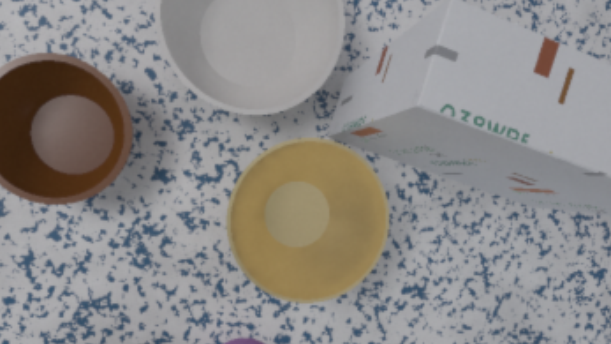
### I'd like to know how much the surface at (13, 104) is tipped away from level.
about 61 degrees

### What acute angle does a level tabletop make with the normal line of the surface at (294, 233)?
about 90 degrees

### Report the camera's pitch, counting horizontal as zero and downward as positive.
about 78 degrees

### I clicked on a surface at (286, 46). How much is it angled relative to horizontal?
about 2 degrees

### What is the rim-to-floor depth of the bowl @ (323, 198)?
about 1.6 inches

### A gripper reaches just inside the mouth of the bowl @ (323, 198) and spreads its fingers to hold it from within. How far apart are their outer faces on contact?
about 3.8 inches

